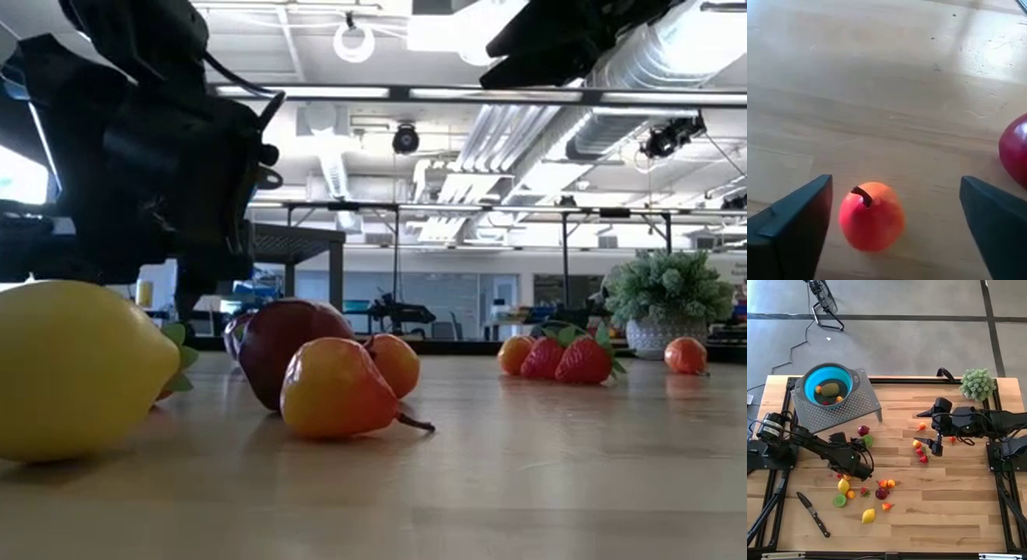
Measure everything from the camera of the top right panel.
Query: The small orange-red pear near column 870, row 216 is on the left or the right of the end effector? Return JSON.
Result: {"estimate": "left"}
